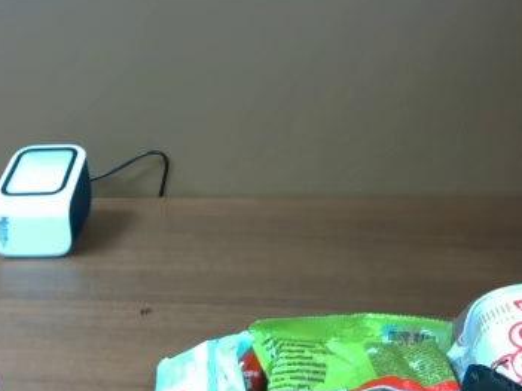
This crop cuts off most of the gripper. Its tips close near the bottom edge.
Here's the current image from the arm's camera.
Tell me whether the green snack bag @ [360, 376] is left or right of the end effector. right
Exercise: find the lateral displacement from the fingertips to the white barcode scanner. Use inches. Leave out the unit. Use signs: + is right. -7.6
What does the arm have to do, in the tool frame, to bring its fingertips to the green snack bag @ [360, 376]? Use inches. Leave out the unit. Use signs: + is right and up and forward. [3.2, -5.6, 6.0]
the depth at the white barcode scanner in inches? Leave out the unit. 19.4
